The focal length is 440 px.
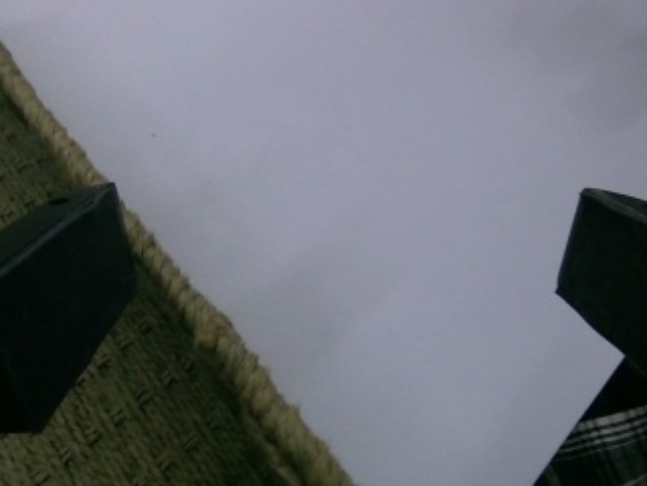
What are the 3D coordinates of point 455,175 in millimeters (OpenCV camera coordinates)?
(84, -43, 277)

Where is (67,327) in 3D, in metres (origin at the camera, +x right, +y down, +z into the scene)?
(-0.039, 0.013, 0.067)

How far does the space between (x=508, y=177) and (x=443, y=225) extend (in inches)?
2.51

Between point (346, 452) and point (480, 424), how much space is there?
0.064m

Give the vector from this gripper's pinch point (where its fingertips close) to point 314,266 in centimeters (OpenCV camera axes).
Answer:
(-0.9, 1.7, 12.5)

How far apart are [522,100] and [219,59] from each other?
22.2 cm

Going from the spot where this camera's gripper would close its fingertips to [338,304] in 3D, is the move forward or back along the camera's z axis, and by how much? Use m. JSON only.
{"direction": "forward", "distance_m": 0.115}

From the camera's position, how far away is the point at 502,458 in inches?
7.62

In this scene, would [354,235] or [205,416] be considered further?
[354,235]

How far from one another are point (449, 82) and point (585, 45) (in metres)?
0.143

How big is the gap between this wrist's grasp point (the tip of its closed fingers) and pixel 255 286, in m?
0.124

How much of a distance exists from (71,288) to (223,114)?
0.763ft

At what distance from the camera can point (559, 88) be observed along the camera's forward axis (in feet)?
1.098

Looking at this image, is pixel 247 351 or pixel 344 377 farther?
pixel 344 377

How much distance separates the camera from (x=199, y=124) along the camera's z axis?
0.903 ft

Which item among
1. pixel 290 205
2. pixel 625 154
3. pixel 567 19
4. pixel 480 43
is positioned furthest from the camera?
pixel 567 19

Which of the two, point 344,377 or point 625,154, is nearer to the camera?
point 344,377

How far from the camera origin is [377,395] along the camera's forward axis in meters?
0.201

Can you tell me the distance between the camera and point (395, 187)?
267 mm

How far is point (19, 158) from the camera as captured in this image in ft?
0.793

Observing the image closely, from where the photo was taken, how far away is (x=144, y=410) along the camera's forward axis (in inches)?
7.20

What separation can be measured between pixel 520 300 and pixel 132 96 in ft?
0.871

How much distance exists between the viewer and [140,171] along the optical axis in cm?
25.2

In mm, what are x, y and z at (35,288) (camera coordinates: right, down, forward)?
(-40, 6, 61)

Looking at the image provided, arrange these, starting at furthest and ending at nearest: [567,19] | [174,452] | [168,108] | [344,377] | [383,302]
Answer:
[567,19] → [168,108] → [383,302] → [344,377] → [174,452]

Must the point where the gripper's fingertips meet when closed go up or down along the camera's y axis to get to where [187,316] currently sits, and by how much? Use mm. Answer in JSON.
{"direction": "down", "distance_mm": 19}

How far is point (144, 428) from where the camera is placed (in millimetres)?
179
